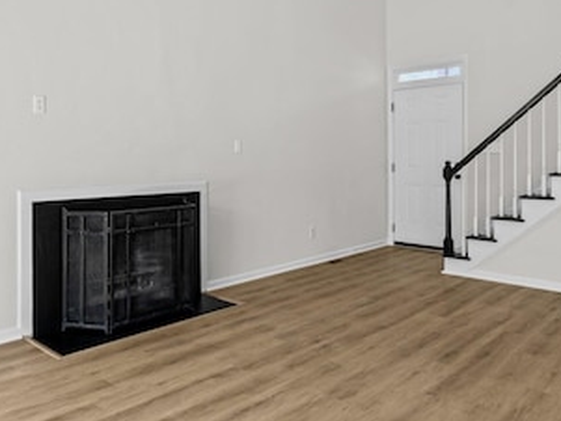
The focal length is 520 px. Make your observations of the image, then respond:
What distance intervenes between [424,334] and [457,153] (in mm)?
3171

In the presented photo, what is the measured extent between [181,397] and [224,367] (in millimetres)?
405

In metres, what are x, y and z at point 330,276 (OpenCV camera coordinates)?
(0.48, 0.63, 5.18)

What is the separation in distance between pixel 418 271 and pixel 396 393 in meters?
2.79

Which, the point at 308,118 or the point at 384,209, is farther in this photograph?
the point at 384,209

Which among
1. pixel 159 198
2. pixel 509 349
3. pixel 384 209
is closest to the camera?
pixel 509 349

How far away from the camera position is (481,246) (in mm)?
5088

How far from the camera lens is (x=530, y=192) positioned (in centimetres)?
523

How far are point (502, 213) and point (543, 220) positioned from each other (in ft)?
2.24

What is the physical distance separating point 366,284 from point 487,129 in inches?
96.4

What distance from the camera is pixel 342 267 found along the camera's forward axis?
18.3 feet

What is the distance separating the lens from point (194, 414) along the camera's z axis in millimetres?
2522

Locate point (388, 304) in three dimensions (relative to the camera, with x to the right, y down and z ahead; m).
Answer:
(0.86, 0.74, 4.27)

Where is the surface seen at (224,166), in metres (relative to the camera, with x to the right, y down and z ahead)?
(-0.52, -0.41, 4.67)

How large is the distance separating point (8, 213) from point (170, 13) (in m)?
2.01

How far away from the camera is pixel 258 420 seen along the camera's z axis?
248 centimetres

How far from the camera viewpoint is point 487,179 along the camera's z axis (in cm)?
556

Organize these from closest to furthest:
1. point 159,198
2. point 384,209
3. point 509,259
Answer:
1. point 159,198
2. point 509,259
3. point 384,209

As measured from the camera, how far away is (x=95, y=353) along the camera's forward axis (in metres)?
3.27

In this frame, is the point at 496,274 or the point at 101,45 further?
the point at 496,274

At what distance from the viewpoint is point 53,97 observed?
3.46 meters

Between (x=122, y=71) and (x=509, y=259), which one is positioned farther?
(x=509, y=259)

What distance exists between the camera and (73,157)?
3.62 m
